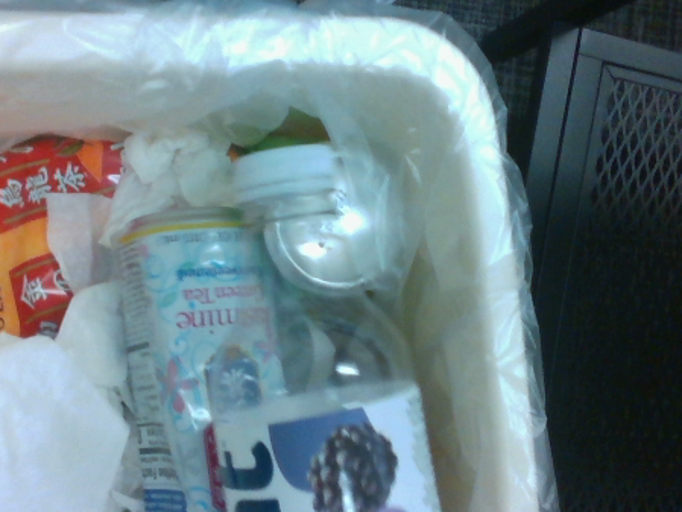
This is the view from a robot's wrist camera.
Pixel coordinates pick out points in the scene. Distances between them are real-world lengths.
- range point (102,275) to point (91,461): 0.073 metres.
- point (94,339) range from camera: 0.327 metres.
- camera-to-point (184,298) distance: 0.308 metres.
